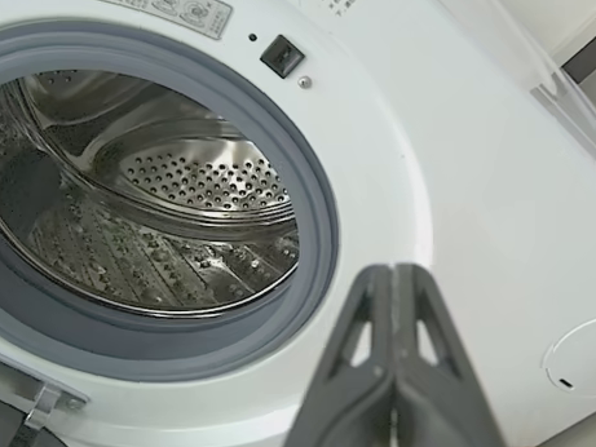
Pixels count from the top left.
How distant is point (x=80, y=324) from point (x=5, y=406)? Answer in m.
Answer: Roughly 0.096 m.
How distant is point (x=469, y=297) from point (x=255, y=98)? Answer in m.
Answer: Roughly 0.240 m.
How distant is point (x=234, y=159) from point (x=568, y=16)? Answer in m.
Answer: Roughly 0.563 m.
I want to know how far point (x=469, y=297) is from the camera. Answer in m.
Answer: Roughly 0.530 m.
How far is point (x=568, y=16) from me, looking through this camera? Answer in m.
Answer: Roughly 0.970 m.
